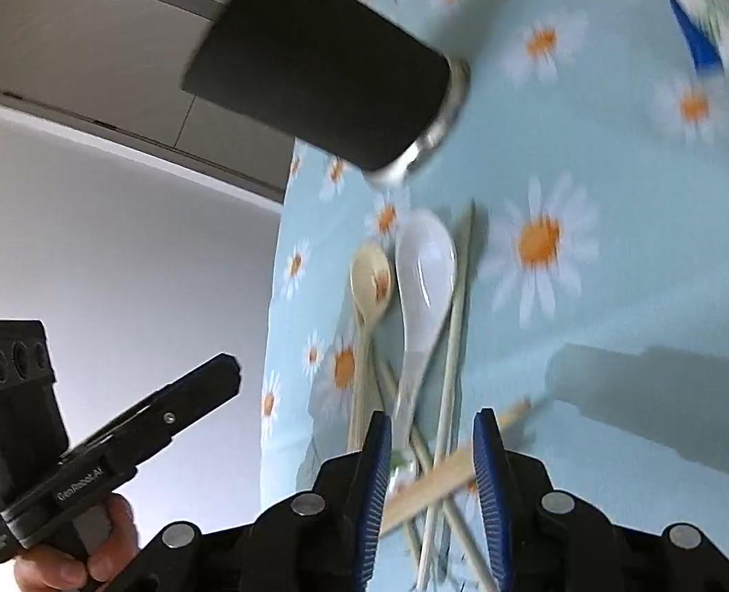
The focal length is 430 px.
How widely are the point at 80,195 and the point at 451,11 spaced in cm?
156.8

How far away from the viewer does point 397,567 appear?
186 millimetres

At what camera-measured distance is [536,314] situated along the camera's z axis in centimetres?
16.5

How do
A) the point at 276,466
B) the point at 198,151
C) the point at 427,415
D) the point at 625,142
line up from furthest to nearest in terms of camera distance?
the point at 198,151 → the point at 276,466 → the point at 427,415 → the point at 625,142

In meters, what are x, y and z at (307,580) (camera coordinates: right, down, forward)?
(-0.012, 0.052, 0.065)

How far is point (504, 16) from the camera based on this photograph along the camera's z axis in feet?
0.807

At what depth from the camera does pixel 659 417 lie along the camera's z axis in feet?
0.356

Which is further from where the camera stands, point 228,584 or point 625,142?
point 625,142

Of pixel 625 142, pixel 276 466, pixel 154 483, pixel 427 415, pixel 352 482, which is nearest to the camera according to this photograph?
pixel 352 482

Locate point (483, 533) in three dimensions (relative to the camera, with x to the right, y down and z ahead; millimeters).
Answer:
(47, 99, 153)

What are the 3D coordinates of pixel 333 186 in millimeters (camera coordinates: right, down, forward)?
(-30, -102, 392)

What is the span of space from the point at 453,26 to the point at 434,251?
0.764 ft

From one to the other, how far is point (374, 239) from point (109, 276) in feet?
4.535

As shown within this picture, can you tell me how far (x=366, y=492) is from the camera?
0.085 meters

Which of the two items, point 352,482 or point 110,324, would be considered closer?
point 352,482

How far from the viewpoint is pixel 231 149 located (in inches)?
62.45

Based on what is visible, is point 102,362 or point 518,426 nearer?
point 518,426

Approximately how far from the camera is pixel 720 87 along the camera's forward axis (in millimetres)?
109

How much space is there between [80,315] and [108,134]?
0.740 meters

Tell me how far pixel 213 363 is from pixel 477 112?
8.15 inches

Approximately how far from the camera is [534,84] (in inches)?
8.01

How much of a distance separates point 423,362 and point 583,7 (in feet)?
0.742

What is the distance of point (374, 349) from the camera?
0.257 meters
